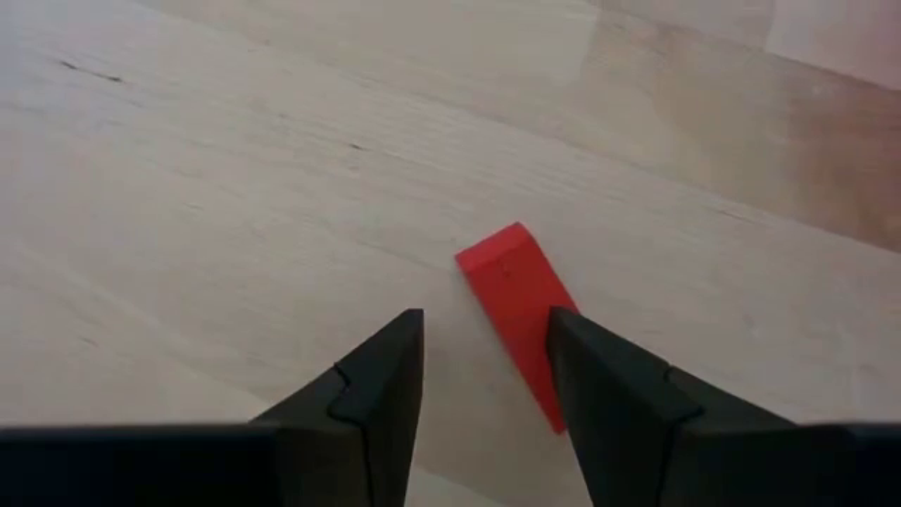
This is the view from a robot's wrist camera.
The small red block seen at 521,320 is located 0.8 cm from the end effector's fingertips.
